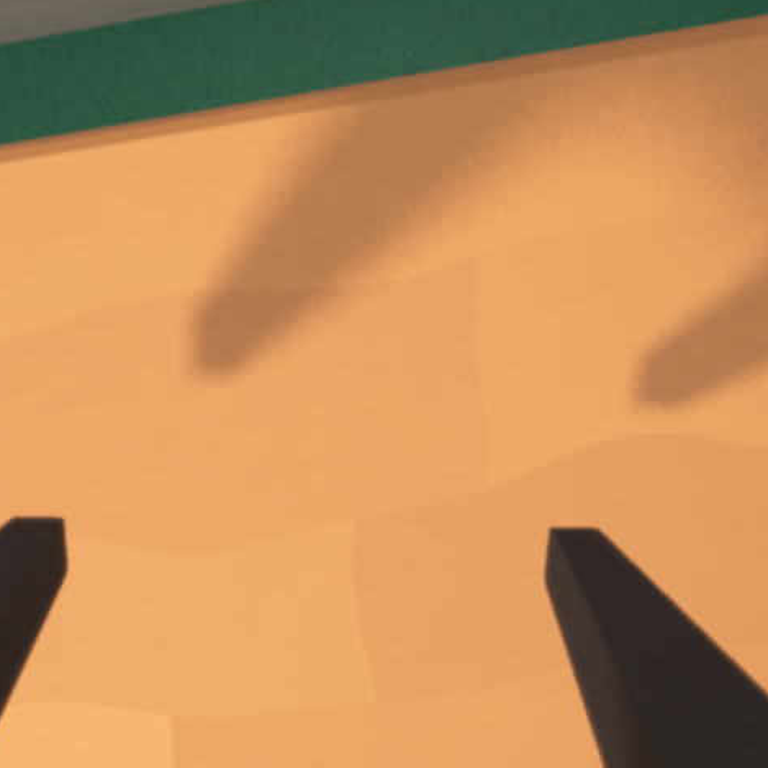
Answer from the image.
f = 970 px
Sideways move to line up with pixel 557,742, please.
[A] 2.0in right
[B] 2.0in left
A

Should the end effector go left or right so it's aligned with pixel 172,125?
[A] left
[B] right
A

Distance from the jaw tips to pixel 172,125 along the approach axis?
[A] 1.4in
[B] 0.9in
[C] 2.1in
A

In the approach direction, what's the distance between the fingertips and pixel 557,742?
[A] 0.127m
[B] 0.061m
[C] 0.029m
C

